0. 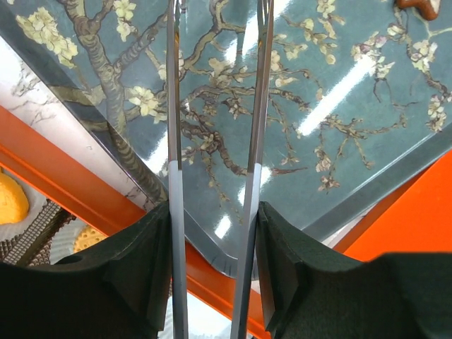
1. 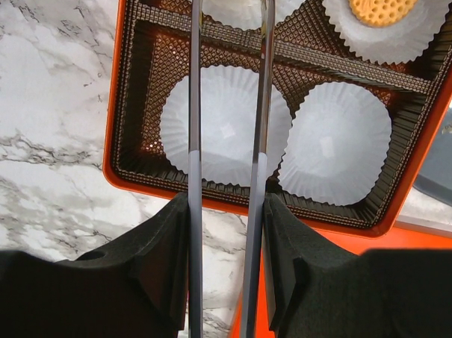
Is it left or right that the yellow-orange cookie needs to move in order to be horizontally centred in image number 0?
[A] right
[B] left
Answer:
A
